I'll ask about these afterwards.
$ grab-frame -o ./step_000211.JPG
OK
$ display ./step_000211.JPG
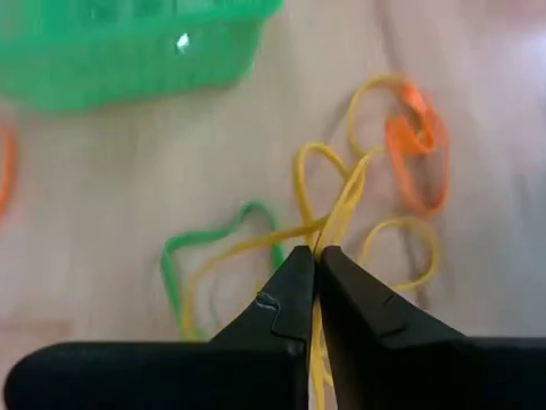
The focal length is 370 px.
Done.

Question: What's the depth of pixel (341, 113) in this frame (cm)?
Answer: Its depth is about 16.1 cm.

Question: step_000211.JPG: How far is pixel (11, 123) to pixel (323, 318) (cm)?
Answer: Just about 15.0 cm.

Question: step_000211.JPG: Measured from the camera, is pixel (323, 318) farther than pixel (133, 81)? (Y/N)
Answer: N

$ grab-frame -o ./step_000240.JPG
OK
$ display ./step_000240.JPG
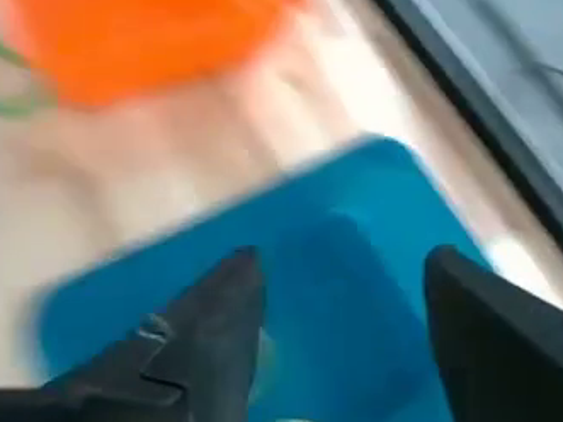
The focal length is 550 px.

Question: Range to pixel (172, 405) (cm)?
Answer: Roughly 5.4 cm from the viewpoint.

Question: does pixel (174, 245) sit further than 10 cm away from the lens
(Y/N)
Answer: Y

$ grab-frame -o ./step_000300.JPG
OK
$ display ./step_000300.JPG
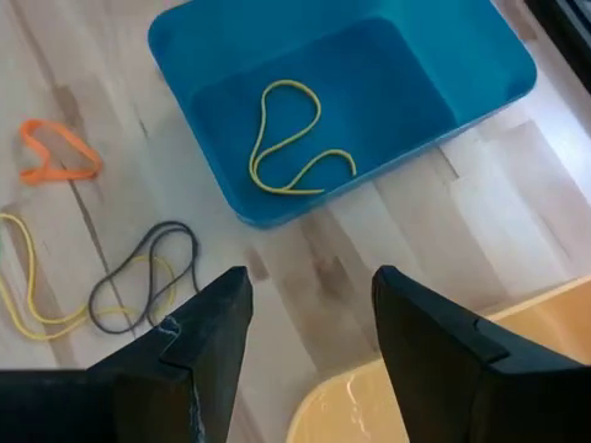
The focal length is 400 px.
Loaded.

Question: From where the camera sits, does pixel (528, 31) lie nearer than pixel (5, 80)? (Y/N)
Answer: N

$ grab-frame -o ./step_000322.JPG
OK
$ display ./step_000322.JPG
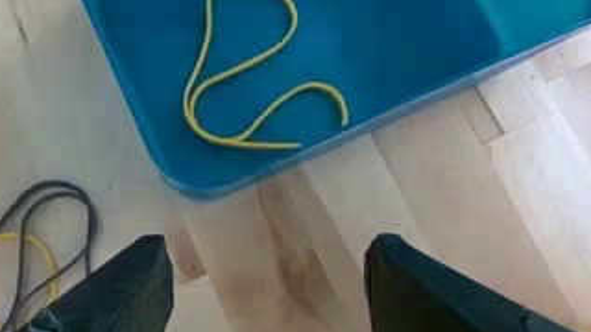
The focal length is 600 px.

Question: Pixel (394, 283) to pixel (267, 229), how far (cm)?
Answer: About 15.2 cm, straight-line.

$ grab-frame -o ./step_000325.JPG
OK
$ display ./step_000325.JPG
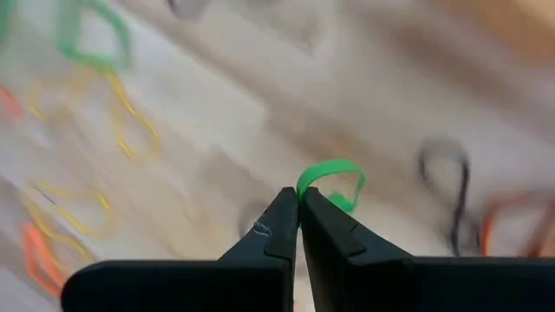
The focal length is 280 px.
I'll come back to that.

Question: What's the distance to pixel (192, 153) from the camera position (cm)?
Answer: Around 20.3 cm.

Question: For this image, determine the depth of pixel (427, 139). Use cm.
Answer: About 16.7 cm.

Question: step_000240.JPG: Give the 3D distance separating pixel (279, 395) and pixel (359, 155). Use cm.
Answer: 12.3 cm or so.

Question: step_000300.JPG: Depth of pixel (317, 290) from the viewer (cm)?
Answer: Close to 24.9 cm.

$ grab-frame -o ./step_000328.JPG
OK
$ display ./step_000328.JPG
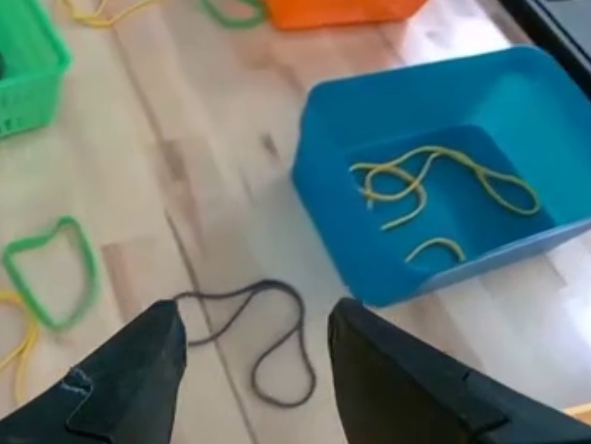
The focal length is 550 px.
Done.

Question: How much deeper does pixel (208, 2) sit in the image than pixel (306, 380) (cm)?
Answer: By about 13.6 cm.

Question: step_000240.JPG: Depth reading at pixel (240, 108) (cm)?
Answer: Roughly 33.7 cm from the viewpoint.

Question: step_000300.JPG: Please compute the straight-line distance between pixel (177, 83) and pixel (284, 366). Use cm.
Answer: That's roughly 18.1 cm.

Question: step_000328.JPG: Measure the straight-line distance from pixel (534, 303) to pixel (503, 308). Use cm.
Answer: Around 2.4 cm, point to point.

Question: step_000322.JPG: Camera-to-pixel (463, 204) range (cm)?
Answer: Depth: 26.5 cm.

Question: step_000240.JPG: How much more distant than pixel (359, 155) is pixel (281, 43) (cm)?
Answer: Estimated 9.1 cm.

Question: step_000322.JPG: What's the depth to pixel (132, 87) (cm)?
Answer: The camera is 24.6 cm from pixel (132, 87).

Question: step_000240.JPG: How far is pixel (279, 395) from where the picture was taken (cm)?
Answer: Around 27.3 cm.

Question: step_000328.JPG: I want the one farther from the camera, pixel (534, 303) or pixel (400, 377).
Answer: I think pixel (534, 303).

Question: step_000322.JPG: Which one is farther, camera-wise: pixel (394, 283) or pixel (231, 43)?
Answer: Pixel (231, 43).

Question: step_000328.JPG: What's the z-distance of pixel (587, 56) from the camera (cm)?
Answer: 48.9 cm or so.

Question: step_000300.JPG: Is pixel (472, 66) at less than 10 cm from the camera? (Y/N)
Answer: N

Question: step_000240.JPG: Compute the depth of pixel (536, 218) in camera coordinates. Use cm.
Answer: That's 34.9 cm.

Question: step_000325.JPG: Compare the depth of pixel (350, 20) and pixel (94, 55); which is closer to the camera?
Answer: Pixel (350, 20) is nearer the lens.

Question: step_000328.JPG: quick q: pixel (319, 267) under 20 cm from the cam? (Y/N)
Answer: N

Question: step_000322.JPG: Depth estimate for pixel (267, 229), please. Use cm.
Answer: The depth is 24.4 cm.

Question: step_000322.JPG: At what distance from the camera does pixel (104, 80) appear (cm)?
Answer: Somewhere near 24.5 cm.

